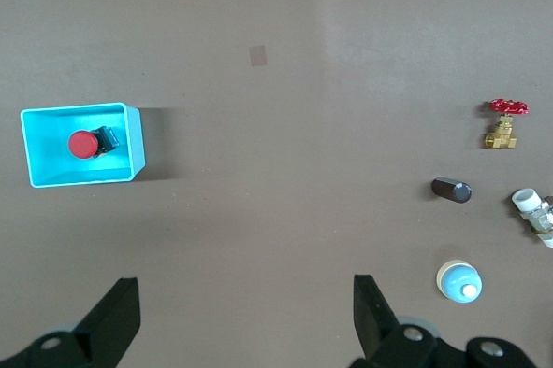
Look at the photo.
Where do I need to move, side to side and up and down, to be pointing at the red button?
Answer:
9.6 in left, then 1.7 in up.
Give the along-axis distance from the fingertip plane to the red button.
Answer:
12.7 in.
